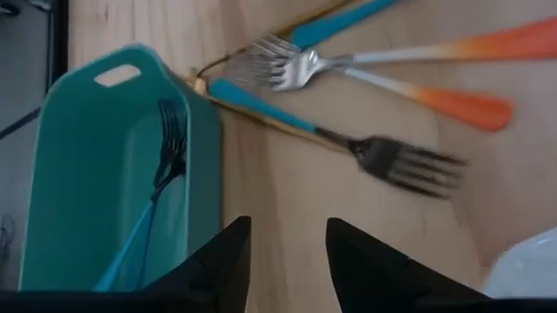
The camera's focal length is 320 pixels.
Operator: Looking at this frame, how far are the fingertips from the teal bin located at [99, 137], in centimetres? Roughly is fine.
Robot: About 25 centimetres
